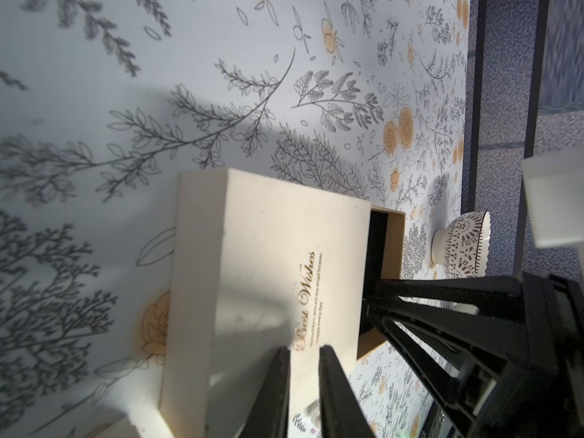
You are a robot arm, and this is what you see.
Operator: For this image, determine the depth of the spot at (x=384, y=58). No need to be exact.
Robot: About 21 cm.
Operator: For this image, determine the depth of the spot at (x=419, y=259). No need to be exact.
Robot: About 32 cm.
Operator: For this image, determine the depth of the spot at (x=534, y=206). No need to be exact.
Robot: About 9 cm.
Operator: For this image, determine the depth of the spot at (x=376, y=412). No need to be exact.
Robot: About 26 cm.
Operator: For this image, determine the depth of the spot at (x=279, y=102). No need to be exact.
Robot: About 13 cm.
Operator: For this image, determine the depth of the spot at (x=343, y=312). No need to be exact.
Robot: About 12 cm.
